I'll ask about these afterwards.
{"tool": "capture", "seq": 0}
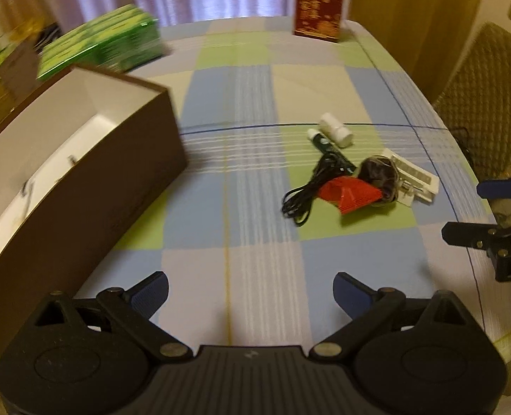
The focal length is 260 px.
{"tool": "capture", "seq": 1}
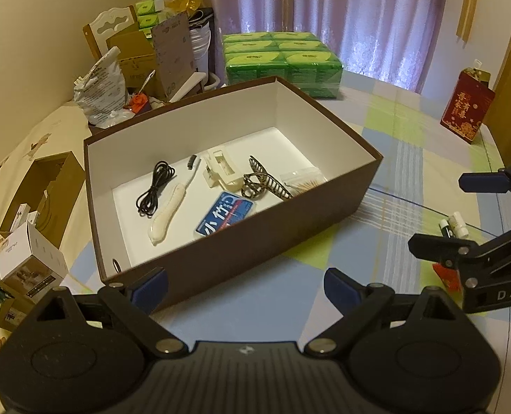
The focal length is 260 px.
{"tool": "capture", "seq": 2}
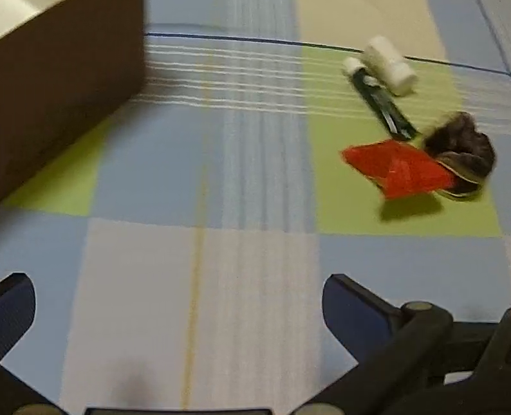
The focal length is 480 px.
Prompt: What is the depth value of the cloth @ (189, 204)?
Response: Approximately 30.6 centimetres.

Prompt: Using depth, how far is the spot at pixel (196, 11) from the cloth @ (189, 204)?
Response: Roughly 18.8 centimetres in a straight line.

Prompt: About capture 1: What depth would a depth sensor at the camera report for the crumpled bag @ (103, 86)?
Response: Close to 84.1 centimetres.

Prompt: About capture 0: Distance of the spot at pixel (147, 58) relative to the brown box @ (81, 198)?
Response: Somewhere around 39.3 centimetres.

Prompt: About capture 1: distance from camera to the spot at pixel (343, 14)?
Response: Looks like 106.3 centimetres.

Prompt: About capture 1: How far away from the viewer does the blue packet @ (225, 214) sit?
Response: Roughly 34.2 centimetres.

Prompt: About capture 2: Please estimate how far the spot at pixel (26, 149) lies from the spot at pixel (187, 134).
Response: Looks like 11.2 centimetres.

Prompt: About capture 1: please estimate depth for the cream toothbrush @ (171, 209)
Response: About 38.1 centimetres from the camera.

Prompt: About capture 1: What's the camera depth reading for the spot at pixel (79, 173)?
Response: 76.0 centimetres or so.

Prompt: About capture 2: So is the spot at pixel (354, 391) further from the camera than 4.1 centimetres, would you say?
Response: Yes

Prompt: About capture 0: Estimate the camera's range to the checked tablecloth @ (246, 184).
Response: Roughly 30.5 centimetres from the viewpoint.

